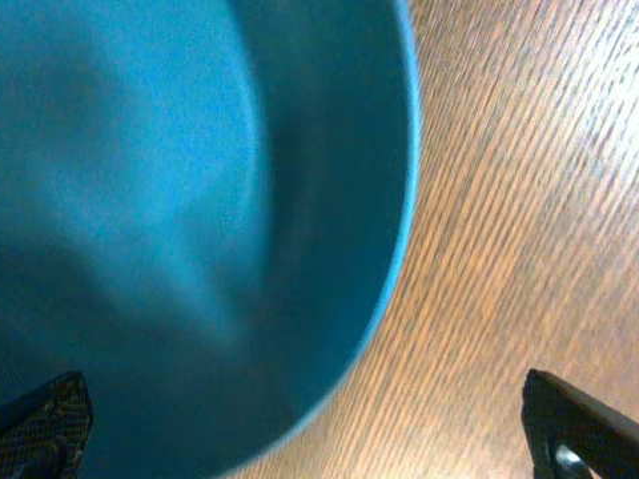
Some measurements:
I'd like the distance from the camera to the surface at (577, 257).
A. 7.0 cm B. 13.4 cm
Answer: B
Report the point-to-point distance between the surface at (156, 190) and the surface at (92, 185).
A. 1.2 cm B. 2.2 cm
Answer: B
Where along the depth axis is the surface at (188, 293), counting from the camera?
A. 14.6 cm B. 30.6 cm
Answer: A
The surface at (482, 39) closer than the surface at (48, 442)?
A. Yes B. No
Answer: B
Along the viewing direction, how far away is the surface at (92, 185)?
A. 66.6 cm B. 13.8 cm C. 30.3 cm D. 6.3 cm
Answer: B
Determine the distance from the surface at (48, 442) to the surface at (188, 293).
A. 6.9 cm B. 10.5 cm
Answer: A
